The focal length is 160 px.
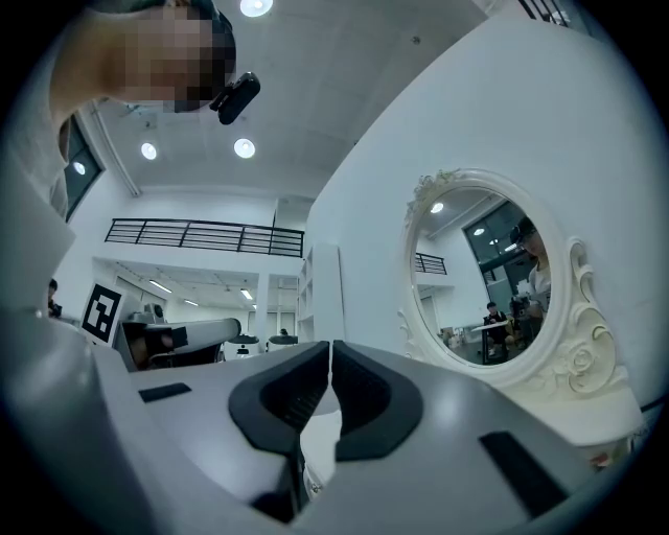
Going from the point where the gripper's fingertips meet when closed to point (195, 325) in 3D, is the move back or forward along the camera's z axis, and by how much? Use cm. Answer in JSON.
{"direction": "forward", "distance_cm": 2.4}

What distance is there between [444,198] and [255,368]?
66.5cm

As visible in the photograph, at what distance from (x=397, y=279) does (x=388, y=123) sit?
3.247 ft

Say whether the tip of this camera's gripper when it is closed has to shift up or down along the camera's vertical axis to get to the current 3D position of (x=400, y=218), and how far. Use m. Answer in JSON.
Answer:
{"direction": "up", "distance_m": 0.270}

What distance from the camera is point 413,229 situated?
0.596m

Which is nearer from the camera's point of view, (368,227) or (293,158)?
(368,227)

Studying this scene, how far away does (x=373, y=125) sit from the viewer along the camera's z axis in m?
0.969

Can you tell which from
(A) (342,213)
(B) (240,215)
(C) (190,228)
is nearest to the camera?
(A) (342,213)

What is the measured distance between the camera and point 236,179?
381.6 centimetres

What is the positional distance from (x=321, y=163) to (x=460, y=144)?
4.691 metres

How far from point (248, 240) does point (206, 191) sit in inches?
91.20

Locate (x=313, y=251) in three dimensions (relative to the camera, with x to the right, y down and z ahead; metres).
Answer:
(-0.202, -0.119, 1.394)

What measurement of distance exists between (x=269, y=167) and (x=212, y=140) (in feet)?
5.928

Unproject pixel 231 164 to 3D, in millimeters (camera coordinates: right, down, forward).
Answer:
(-3044, -2931, 3671)

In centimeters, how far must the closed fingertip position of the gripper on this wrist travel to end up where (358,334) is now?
98.5

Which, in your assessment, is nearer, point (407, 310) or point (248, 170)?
point (407, 310)

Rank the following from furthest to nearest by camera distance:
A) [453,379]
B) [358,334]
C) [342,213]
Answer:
[342,213] > [358,334] > [453,379]

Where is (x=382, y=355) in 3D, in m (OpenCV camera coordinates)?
(0.027, 0.053, 0.083)

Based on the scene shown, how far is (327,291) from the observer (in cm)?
127.8

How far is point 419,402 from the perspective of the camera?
4.3cm

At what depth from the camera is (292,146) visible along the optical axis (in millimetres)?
3646

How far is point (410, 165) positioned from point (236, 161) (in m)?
5.047

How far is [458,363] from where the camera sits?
0.361m

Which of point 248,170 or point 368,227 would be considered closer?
point 368,227

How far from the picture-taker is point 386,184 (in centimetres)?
82.1

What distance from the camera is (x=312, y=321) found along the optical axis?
1.263 metres

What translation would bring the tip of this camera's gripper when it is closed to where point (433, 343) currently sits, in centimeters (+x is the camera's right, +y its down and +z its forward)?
(34.0, 21.6, 35.0)
